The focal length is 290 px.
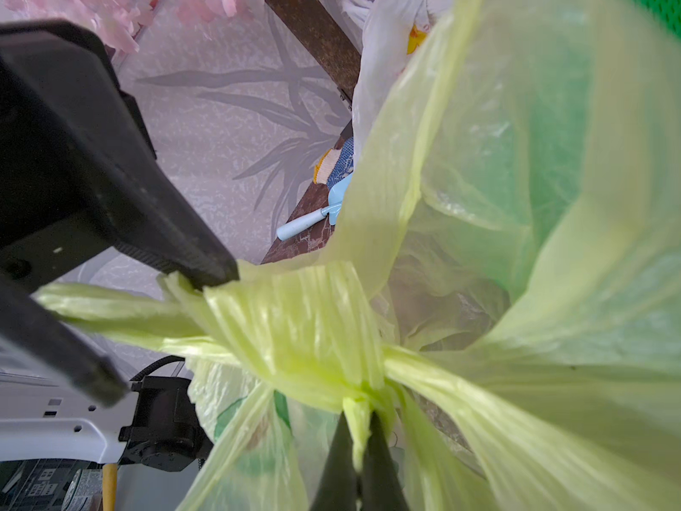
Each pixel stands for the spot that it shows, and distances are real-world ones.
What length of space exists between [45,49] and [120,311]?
0.070 meters

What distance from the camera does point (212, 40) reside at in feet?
1.640

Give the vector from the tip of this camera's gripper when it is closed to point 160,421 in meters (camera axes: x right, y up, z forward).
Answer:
(-0.209, -0.125, 0.242)

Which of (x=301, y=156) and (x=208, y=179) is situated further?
(x=301, y=156)

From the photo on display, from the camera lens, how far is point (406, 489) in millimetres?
80

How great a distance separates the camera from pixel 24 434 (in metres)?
0.280

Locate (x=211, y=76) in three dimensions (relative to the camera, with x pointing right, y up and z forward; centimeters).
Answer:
(-22.4, 29.3, 51.8)

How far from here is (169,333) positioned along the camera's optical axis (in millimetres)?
88

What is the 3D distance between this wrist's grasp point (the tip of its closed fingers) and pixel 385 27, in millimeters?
306

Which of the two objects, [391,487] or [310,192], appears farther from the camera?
[310,192]

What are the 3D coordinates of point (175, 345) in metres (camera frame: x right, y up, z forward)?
(-0.049, -0.025, 0.089)

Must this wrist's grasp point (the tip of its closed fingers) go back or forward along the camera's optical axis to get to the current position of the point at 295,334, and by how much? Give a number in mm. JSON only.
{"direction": "back", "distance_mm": 20}

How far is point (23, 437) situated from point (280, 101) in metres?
0.561

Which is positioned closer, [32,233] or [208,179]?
[32,233]

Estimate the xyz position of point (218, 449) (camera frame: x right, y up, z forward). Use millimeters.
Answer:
(-45, -67, 109)

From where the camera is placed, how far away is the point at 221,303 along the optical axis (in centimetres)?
7.6

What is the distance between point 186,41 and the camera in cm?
48.6

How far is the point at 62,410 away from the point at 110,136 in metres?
0.348

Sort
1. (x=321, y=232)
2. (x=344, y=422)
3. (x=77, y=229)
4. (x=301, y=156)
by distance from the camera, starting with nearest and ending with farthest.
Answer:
(x=344, y=422) < (x=77, y=229) < (x=321, y=232) < (x=301, y=156)

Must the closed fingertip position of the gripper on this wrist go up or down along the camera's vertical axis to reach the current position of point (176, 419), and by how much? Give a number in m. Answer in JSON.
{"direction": "down", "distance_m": 0.128}

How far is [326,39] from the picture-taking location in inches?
15.96

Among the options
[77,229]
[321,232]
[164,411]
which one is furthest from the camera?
[321,232]

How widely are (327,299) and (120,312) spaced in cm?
6.2

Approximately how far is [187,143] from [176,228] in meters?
0.551

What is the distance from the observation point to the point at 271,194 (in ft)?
2.112

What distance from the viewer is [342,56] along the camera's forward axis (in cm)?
42.4

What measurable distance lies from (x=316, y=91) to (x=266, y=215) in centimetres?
26.7
